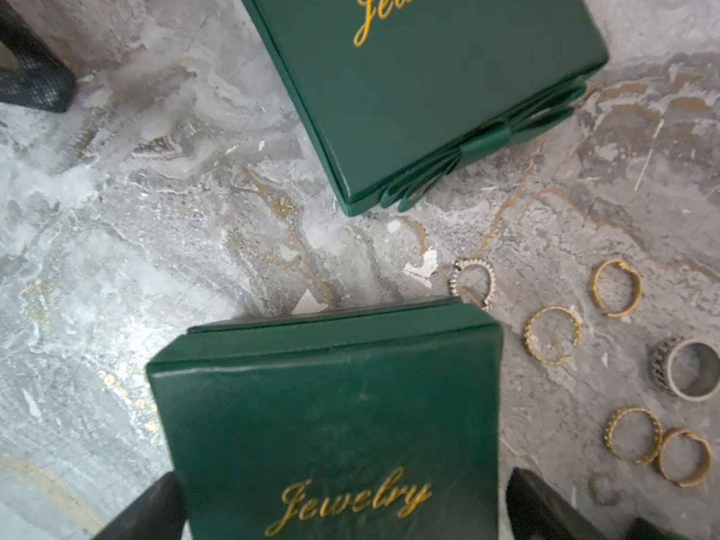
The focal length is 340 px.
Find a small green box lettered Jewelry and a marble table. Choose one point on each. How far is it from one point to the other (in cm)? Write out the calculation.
Small green box lettered Jewelry: at (331, 419), depth: about 8.2 cm
Marble table: at (39, 311), depth: about 13.4 cm
Gap across the image: about 11.9 cm
Depth gap = 13.4 - 8.2 = 5.2 cm
Straight-line distance = sqrt(gap across the image^2 + depth gap^2) = sqrt(11.9^2 + 5.2^2) = 13.0 cm
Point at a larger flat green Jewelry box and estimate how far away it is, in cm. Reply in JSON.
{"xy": [423, 89], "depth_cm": 9.7}
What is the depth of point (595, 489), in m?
0.133
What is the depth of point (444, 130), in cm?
9.7
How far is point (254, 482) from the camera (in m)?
0.085
